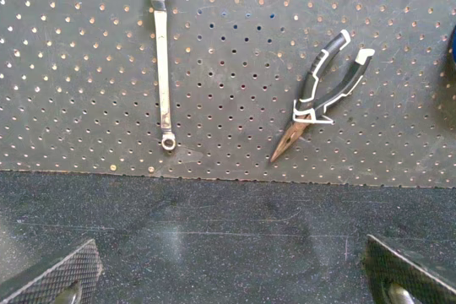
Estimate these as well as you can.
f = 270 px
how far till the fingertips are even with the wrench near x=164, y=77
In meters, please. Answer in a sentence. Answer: Only counting the approach direction, the wrench near x=164, y=77 is forward of the fingertip plane by 0.241 meters.
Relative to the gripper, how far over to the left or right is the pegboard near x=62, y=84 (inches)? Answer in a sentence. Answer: The left/right displacement of the pegboard near x=62, y=84 relative to the tool tip is 8.3 inches left.
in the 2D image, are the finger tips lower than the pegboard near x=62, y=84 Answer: Yes.
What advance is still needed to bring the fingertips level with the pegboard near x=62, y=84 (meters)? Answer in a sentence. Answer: The gripper's remaining advance to be level with the pegboard near x=62, y=84 is 0.246 meters.
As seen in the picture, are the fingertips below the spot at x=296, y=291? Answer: No.
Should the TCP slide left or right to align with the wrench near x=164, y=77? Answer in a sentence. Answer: To grasp the wrench near x=164, y=77, the jaws have to slide left.
